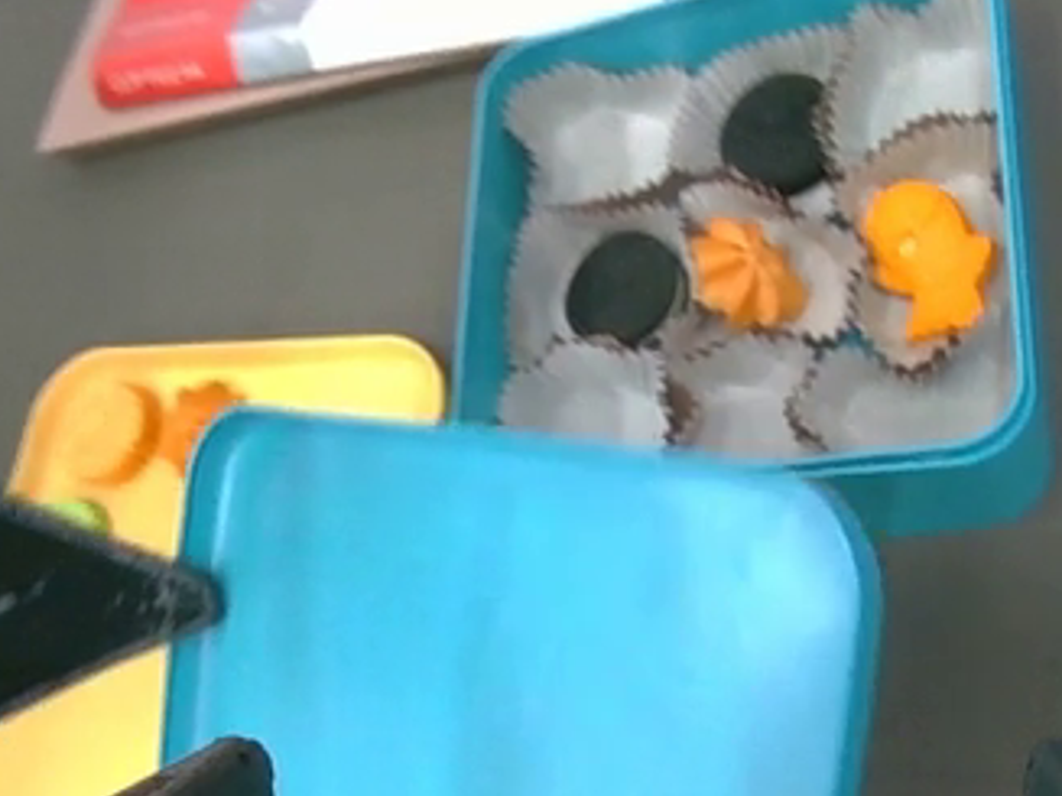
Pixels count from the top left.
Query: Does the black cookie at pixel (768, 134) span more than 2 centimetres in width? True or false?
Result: True
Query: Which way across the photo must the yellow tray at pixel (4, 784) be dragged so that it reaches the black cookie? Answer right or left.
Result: Right
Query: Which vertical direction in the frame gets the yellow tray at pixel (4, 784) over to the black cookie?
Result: Up
